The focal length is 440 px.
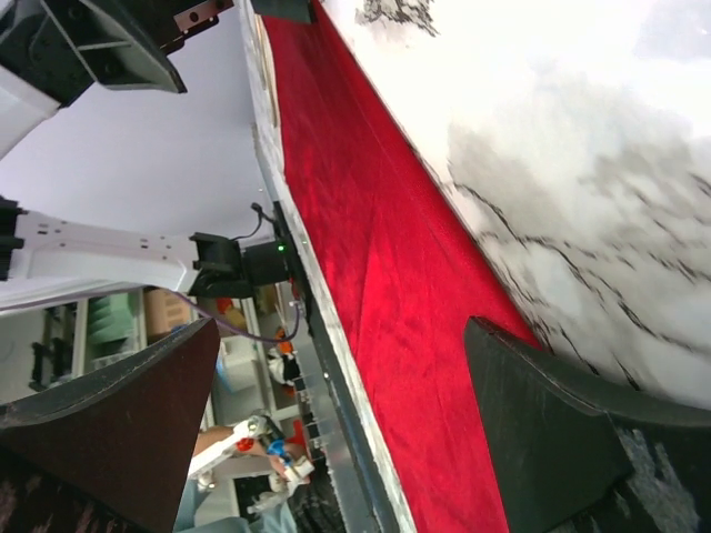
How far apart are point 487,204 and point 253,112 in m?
0.722

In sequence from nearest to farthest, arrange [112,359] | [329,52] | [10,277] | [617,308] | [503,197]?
[617,308], [503,197], [329,52], [10,277], [112,359]

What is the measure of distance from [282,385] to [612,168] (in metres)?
2.427

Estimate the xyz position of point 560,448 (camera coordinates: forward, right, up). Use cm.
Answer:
(8.0, 3.8, -3.3)

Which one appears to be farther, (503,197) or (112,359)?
(112,359)

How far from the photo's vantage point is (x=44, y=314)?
8.333ft

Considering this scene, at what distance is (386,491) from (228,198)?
2.207 ft

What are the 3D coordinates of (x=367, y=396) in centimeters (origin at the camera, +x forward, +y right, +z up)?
(37.1, 0.7, -10.9)

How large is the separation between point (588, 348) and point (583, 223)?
3.0cm

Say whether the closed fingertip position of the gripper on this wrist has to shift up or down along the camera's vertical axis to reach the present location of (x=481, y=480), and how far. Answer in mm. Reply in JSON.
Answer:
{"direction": "down", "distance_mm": 66}

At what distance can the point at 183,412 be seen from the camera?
0.389 feet

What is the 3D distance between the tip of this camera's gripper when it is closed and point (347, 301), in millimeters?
199

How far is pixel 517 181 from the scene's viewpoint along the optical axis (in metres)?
0.112

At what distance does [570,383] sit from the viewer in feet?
0.282

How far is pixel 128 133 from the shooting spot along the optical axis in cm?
72.0

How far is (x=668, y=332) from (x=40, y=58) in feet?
1.326

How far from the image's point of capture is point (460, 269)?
150 mm

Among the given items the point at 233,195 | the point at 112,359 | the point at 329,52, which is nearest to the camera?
the point at 329,52

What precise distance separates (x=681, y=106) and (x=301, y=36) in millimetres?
271

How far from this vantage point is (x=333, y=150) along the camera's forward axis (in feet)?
0.916

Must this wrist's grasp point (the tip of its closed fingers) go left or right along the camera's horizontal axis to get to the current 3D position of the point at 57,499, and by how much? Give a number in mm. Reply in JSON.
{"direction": "left", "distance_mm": 43}

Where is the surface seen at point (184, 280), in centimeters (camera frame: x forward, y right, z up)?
(57.0, -22.7, -1.5)

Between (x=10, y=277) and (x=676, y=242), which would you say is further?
(x=10, y=277)

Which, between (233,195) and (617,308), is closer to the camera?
(617,308)

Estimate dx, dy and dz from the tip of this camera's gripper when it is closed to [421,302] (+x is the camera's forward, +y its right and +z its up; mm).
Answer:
(45, 34, 5)

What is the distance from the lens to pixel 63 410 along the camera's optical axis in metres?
0.073

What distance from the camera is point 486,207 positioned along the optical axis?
0.421ft
